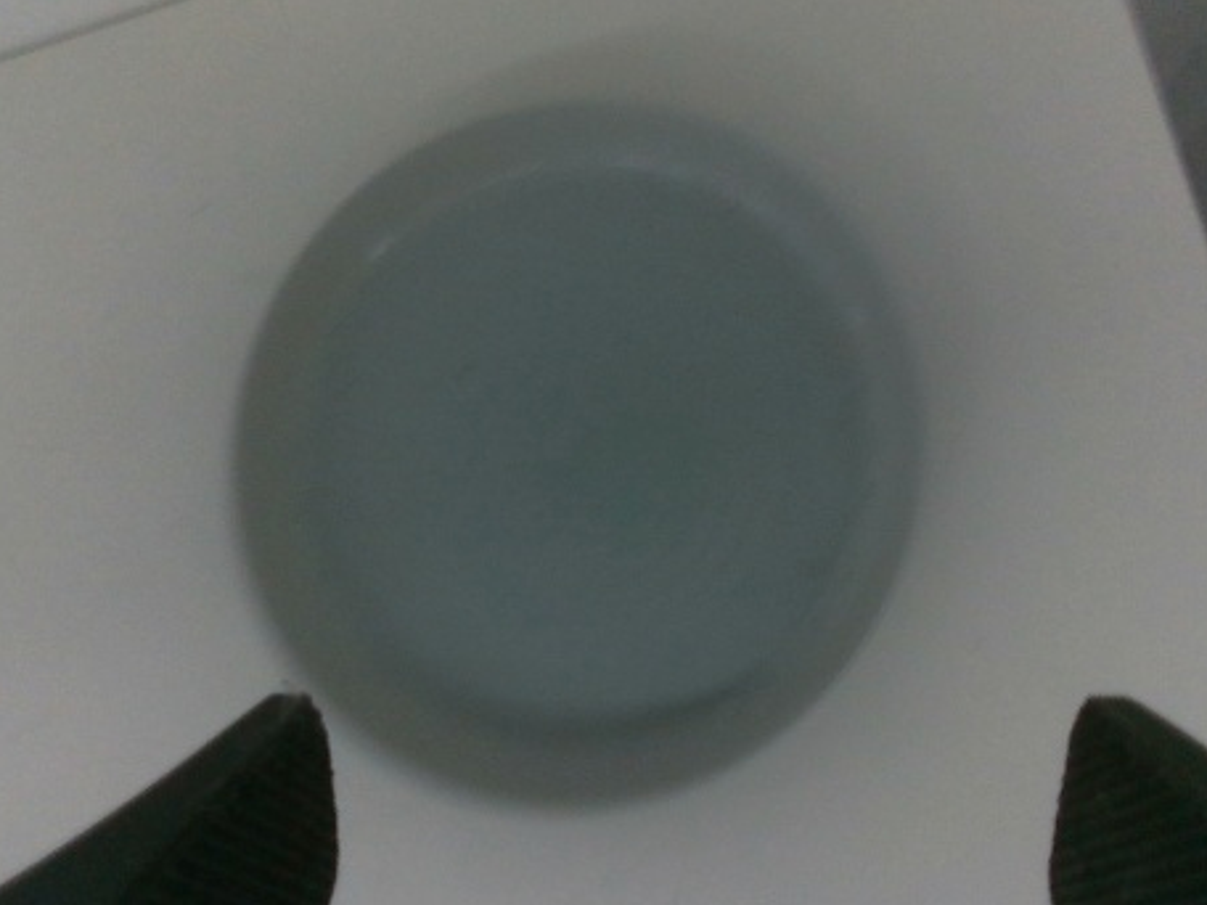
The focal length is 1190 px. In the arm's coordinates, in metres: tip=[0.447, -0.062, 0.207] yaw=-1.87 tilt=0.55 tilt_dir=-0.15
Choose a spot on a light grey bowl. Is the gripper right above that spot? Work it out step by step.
Light grey bowl: at (578, 422)
Going straight down, the gripper lands at: (721, 742)
Error right in the image ≈ -0.037 m
Error up in the image ≈ 0.086 m
Image right, in the arm's axes = (cos(yaw), sin(yaw)) = (cos(-1.87), sin(-1.87)) = (-0.295, -0.956)
Image up, in the arm's axes = (-sin(yaw), cos(yaw)) = (0.956, -0.295)
Move = error right · image right + error up · image up = -0.037 · (-0.295, -0.956) + 0.086 · (0.956, -0.295) = (0.093, 0.010) m
Target = tip + move = (0.447, -0.062) + (0.093, 0.010) = (0.540, -0.052) m
Distance to move = √(0.093² + 0.010²) = 0.094 m
Lined up (within 0.02 m)? 0.094 ≥ 0.02, so no
